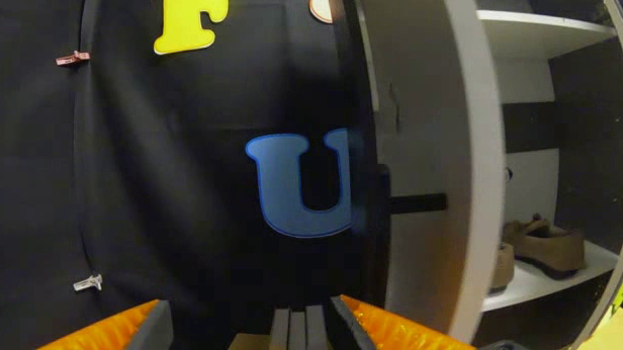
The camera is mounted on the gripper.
extra camera distance the point at (243, 250) compared to the point at (456, 221) ... 76 centimetres
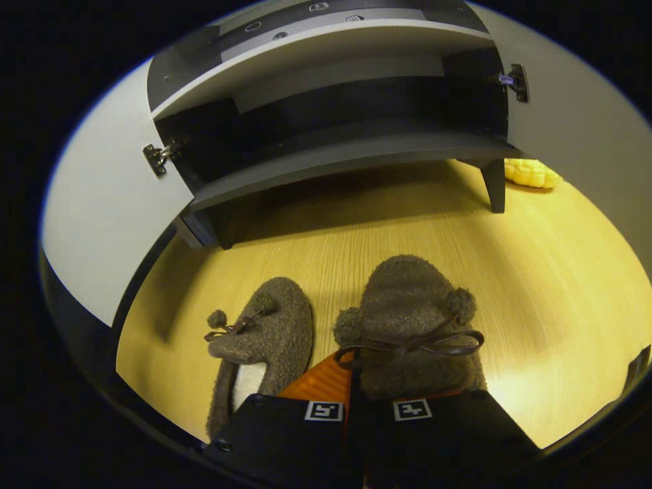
extra camera distance the point at (199, 145) compared to the point at (301, 321) ... 12 centimetres
